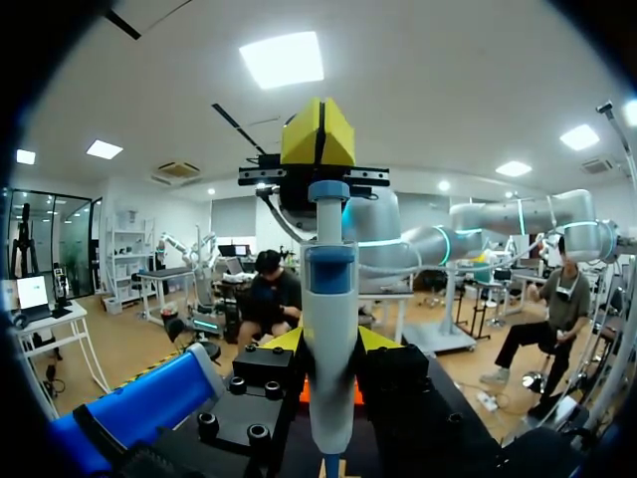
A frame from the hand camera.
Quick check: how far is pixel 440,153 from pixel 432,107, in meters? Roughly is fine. approx. 1.4 meters
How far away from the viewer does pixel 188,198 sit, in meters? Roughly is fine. approx. 4.9 meters
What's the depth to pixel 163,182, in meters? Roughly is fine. approx. 3.3 meters
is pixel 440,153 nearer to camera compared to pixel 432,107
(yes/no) no
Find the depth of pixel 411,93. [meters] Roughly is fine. approx. 1.6 meters
